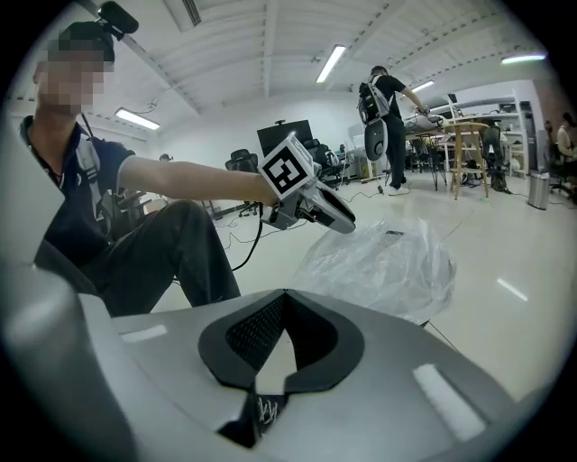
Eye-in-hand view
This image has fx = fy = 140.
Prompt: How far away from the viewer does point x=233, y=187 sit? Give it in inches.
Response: 9.6

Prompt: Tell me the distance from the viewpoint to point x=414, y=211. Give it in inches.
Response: 34.4

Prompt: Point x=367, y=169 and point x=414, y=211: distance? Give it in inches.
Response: 94.1

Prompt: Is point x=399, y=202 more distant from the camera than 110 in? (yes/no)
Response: no

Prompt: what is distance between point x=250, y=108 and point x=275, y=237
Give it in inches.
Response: 143.8

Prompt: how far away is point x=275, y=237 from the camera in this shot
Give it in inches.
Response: 44.7

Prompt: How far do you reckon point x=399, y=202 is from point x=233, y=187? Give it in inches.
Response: 60.4

